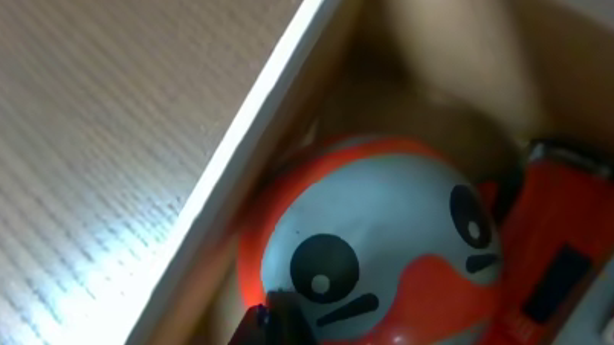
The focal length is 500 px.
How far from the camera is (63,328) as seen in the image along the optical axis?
0.561 feet

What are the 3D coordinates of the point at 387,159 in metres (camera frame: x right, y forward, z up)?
(0.017, 0.107, 0.003)

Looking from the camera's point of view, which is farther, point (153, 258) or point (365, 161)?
point (153, 258)

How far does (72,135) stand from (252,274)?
0.329 feet

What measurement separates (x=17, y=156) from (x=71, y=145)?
0.021 meters

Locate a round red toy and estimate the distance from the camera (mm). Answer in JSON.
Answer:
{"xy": [374, 257], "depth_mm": 99}

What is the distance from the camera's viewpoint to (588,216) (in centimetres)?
12.2

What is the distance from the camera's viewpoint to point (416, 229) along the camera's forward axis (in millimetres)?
101

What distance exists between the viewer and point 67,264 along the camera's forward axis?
17.0 cm

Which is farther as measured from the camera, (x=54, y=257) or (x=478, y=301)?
(x=54, y=257)

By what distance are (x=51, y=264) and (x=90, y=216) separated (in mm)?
23

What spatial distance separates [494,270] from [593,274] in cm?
2.8

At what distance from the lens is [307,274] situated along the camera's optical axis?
0.325 feet

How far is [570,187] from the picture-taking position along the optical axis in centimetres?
12.4

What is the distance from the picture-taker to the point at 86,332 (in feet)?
0.560

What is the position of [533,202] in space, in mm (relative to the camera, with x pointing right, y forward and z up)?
(54, 124, -7)

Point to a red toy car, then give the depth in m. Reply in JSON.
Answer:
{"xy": [613, 303], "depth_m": 0.113}

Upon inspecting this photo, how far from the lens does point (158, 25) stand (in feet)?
0.543

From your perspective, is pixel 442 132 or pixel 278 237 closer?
pixel 278 237
